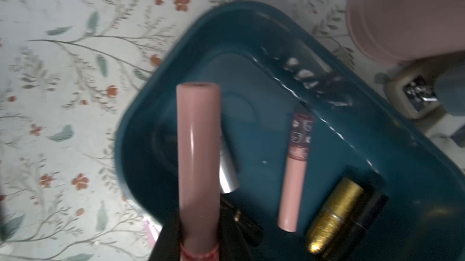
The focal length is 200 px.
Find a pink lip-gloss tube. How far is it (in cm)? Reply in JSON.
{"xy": [197, 163], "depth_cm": 7.5}
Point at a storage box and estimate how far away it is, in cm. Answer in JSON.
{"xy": [251, 69], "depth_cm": 20.2}
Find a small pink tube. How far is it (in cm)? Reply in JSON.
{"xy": [294, 186], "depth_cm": 18.9}
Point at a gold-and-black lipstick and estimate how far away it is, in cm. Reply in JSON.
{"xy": [339, 217], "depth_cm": 18.7}
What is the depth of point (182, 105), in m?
0.075
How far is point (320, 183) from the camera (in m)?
0.203
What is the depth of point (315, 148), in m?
0.202
